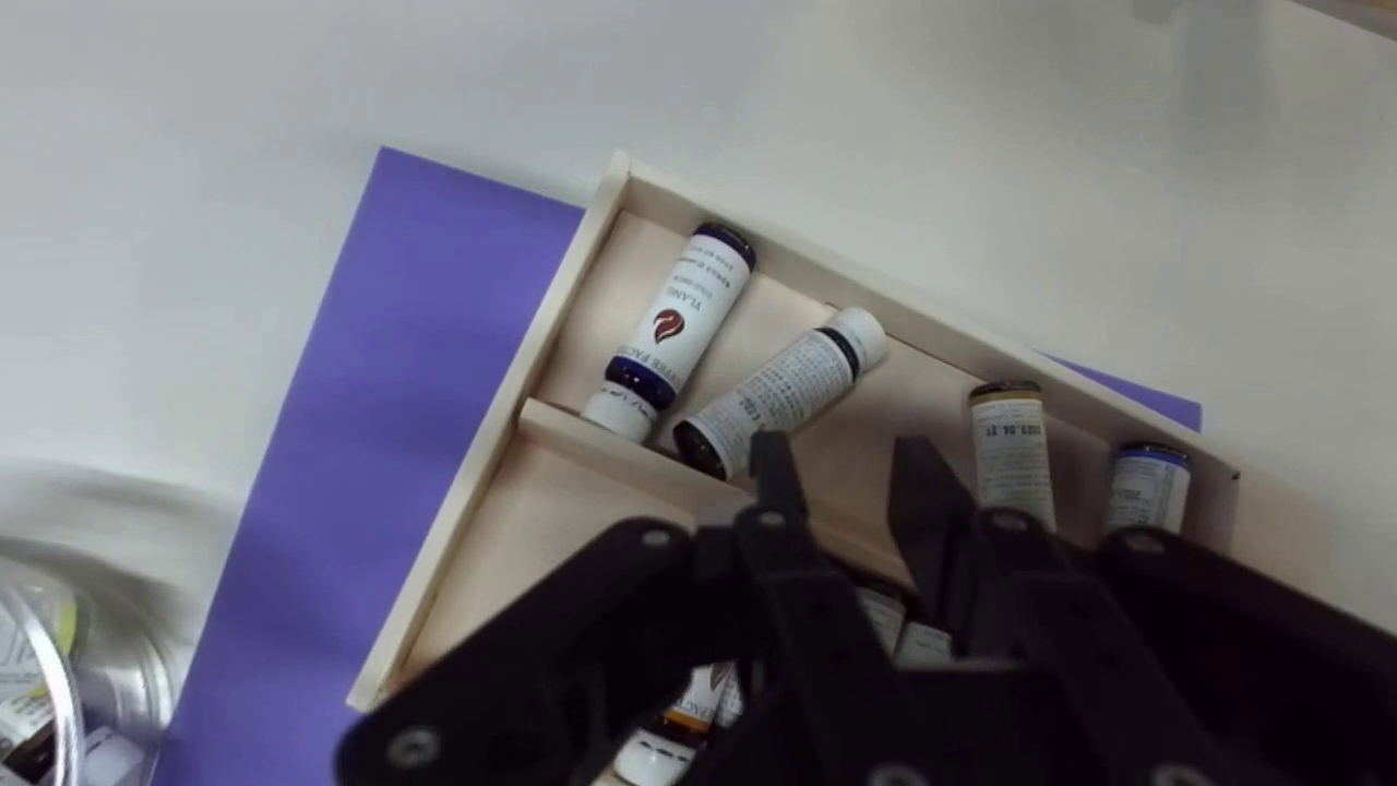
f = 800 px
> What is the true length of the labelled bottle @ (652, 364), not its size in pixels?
approx. 78mm
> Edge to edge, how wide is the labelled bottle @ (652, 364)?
approx. 22mm
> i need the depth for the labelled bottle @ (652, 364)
approx. 250mm
